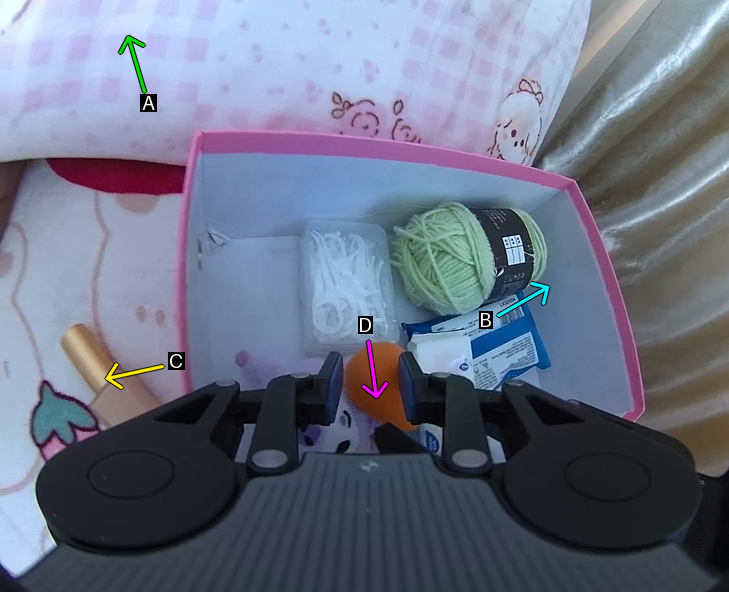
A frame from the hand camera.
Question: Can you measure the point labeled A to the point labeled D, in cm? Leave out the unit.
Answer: 24.2

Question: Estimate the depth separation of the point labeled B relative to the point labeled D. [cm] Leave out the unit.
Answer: 12.8

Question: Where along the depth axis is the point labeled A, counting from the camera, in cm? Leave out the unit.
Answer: 12.0

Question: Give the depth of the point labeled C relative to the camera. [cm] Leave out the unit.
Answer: 15.1

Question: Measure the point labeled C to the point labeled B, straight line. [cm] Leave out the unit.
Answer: 34.2

